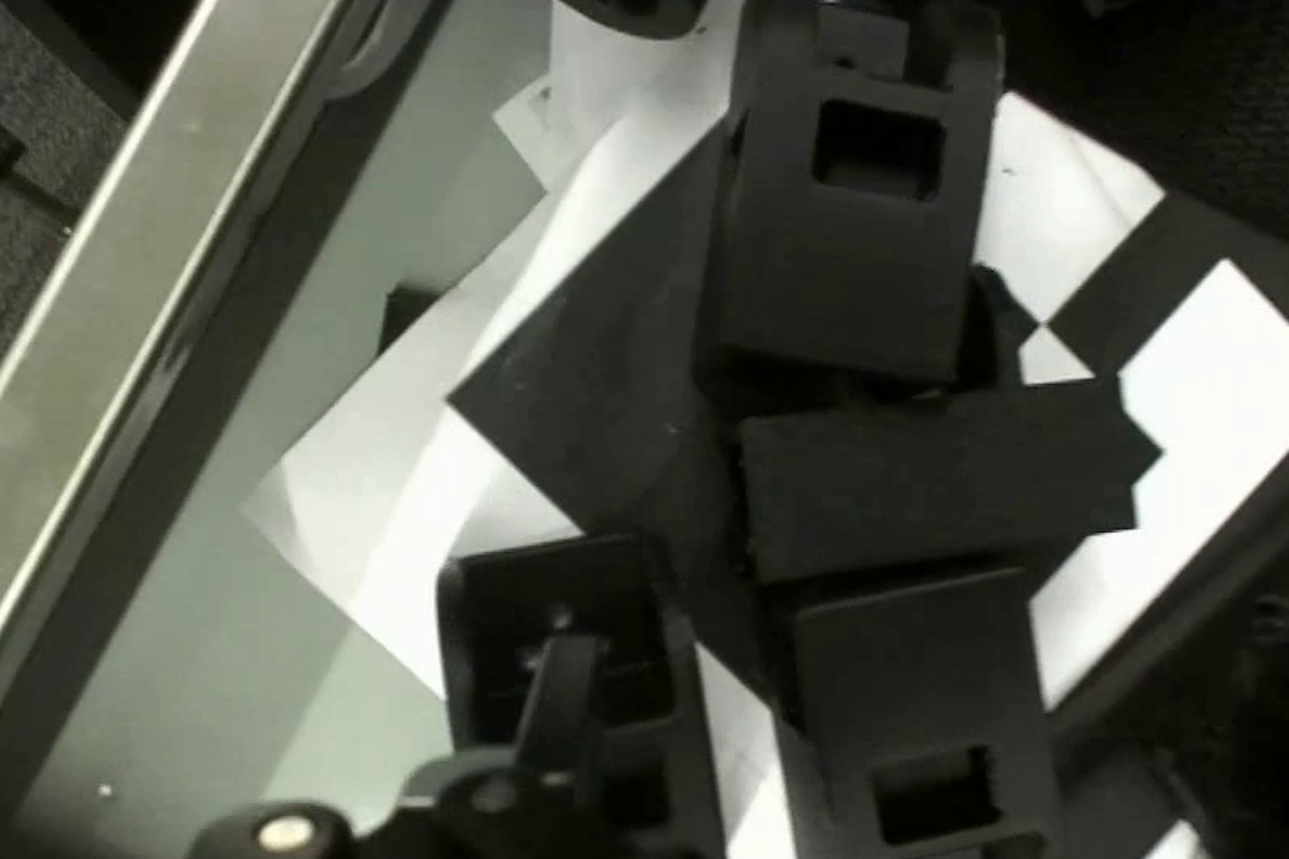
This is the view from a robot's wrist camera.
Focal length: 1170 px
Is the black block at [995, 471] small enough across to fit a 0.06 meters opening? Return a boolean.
True
